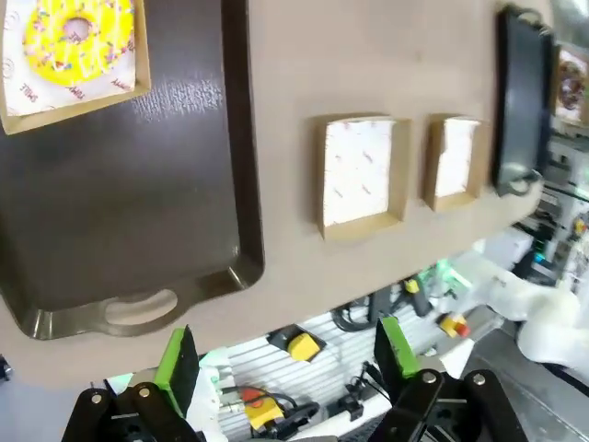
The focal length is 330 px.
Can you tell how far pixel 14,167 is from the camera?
22.2 cm.
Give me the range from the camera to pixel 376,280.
50.8 cm.
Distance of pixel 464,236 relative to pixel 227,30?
54.9 cm.
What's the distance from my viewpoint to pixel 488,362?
320.9 cm.
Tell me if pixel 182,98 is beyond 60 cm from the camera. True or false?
False.
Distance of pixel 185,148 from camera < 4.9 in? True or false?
False.
